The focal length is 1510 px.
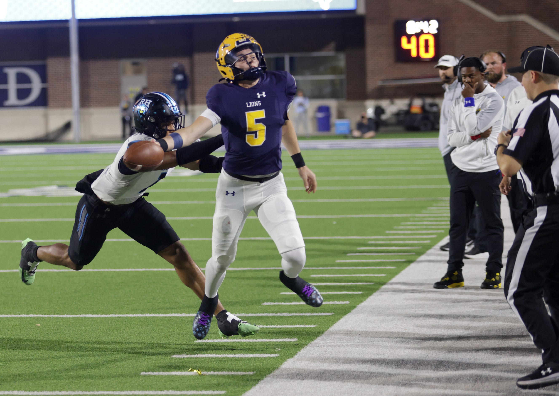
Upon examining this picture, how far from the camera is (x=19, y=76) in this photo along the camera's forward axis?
236ft

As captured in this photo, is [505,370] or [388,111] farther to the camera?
[388,111]

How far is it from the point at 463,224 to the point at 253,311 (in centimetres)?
230

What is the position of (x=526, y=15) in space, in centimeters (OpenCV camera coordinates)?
(1074, -794, 6575)

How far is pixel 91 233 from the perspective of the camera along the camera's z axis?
11023 mm

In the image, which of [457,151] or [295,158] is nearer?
[295,158]

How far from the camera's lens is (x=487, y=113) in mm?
13000

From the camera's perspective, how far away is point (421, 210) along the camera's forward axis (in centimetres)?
2300

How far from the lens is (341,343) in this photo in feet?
32.3

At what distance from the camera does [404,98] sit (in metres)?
66.0

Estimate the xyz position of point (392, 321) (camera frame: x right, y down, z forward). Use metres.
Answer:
(0.82, 0.90, 11.01)

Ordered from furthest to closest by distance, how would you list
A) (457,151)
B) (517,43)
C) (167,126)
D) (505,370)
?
(517,43) > (457,151) > (167,126) > (505,370)

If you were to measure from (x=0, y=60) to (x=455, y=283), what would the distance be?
199 ft

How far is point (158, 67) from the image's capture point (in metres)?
71.3

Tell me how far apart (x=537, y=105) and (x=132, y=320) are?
4556 mm

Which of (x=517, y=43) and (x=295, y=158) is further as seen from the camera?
(x=517, y=43)

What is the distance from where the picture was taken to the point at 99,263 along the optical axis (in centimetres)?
1641

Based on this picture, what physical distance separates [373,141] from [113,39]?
1966 cm

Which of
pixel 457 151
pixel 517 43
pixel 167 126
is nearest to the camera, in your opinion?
pixel 167 126

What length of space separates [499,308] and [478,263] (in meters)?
3.72

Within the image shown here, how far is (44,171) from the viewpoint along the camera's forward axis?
3900 centimetres

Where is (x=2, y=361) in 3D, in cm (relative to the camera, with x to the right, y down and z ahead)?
(-173, 102, 941)

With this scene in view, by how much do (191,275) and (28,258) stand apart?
7.50 feet
